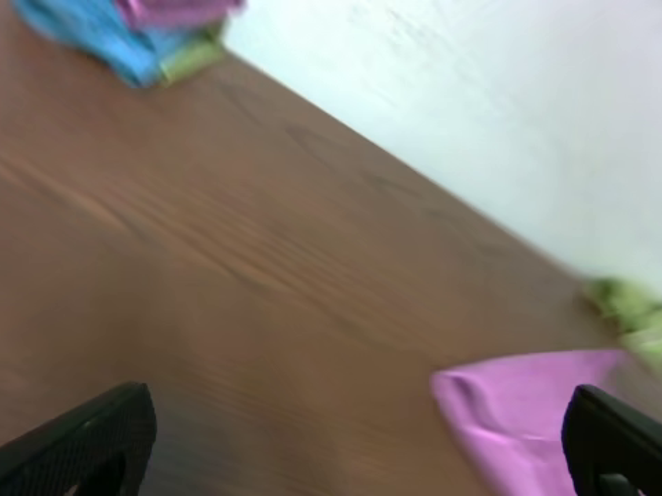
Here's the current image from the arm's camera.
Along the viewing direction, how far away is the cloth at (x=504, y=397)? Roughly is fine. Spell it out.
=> forty-one centimetres
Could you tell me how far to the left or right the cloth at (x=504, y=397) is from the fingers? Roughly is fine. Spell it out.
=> right by fourteen centimetres
